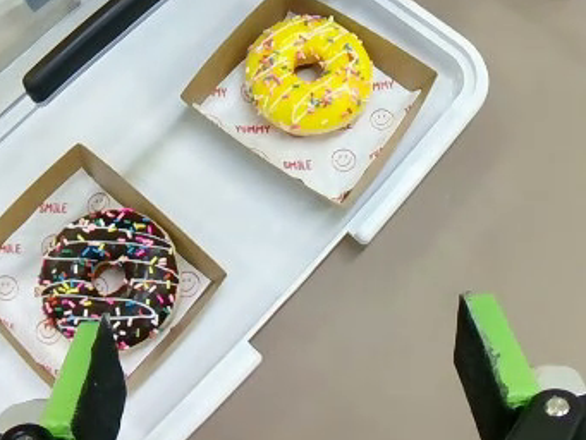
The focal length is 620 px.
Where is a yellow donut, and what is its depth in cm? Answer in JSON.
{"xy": [305, 109], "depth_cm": 43.6}
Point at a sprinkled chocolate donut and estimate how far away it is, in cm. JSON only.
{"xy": [126, 241], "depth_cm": 38.4}
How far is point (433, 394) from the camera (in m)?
0.39
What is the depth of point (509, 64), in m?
0.49
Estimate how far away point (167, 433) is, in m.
0.35
